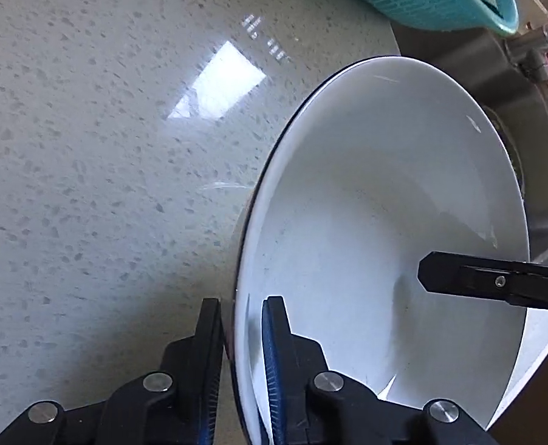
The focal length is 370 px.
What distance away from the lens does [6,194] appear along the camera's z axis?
0.459ft

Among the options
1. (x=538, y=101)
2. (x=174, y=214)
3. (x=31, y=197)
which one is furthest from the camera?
(x=538, y=101)

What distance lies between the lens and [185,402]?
0.069m

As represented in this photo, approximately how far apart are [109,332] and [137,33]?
16.1 centimetres

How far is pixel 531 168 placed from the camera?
0.729 metres

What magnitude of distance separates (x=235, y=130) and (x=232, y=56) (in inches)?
2.00

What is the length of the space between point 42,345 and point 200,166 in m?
0.121

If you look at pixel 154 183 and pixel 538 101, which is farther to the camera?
pixel 538 101

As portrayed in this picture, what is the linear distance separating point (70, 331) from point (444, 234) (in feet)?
0.641

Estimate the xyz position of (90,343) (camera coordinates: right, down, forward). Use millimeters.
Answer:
(-84, 57, 154)

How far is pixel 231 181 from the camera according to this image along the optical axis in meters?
0.205

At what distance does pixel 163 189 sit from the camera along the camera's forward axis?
18.4 centimetres

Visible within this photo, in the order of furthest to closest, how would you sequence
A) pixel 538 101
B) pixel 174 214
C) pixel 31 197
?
1. pixel 538 101
2. pixel 174 214
3. pixel 31 197

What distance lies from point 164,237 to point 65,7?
143 millimetres

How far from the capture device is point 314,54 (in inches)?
9.95

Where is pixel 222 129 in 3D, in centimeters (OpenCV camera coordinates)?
(-2.9, -5.2, 20.6)

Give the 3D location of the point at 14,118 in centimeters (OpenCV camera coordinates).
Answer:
(-12.3, -5.1, 14.4)

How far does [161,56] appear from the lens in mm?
190

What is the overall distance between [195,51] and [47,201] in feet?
0.393

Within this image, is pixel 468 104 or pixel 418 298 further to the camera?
pixel 418 298

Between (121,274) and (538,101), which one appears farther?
(538,101)

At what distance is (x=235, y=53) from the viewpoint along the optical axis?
21.7 centimetres

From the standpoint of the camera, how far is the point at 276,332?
0.094 metres
